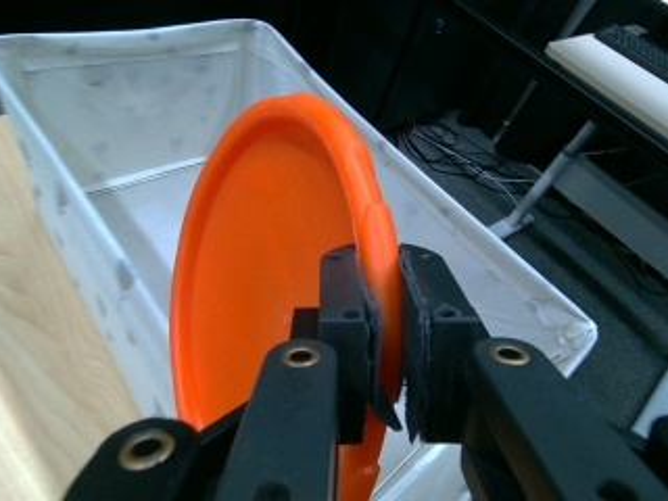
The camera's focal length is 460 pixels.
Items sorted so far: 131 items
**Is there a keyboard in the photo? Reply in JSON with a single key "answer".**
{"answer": "yes"}

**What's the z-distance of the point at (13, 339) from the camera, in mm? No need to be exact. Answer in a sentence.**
The distance between the lens and the point at (13, 339) is 411 millimeters.

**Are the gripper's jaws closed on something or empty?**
The jaws are closed on the rim of a round, dish-like object.

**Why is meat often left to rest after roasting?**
Resting lets the juices settle back through the meat so it stays moist when it is cut.

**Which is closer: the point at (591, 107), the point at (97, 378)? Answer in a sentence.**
Of the point at (591, 107) and the point at (97, 378), the one in front from the camera's view is the point at (97, 378).

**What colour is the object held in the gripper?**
Bright orange

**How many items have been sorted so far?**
131 items

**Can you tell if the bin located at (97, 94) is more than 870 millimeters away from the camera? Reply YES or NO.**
NO

